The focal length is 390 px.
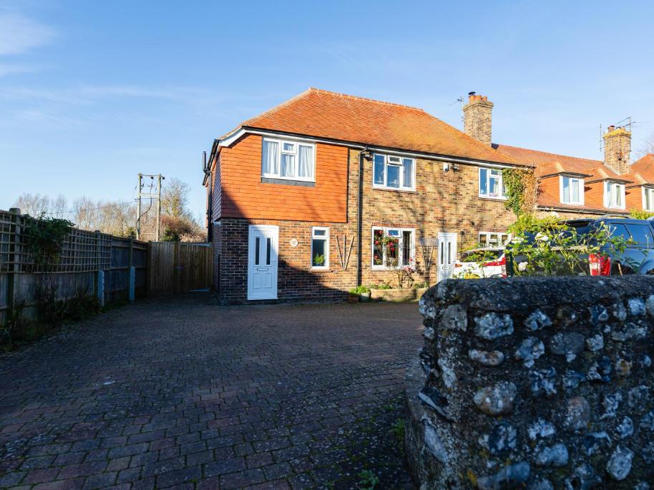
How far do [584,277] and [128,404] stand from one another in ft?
13.0

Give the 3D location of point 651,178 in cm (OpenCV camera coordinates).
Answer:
(2146, -443, 2629)

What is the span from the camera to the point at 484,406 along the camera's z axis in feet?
5.83

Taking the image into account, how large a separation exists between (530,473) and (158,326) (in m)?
7.72

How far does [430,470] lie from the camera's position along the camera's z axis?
82.3 inches

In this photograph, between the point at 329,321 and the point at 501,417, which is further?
the point at 329,321

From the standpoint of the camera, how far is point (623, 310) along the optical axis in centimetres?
212

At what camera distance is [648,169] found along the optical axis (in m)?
27.6

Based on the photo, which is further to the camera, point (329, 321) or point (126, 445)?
point (329, 321)

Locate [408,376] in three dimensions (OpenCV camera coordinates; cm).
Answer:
(69, 112, 335)

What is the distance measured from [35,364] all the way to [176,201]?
3843cm

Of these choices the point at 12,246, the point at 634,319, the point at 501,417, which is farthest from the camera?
the point at 12,246

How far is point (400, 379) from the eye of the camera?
14.6 ft

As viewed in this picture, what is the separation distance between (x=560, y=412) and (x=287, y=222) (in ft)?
35.2

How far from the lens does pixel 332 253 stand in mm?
12840

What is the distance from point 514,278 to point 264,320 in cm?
742

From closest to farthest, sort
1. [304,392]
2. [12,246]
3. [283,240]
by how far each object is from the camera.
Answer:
[304,392] < [12,246] < [283,240]

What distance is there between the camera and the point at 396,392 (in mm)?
3991

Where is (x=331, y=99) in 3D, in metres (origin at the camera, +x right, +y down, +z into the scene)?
(0.17, -5.85, 15.74)

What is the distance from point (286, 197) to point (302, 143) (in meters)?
1.86

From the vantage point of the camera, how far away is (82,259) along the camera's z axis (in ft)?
31.3

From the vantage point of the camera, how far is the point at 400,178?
1416 centimetres
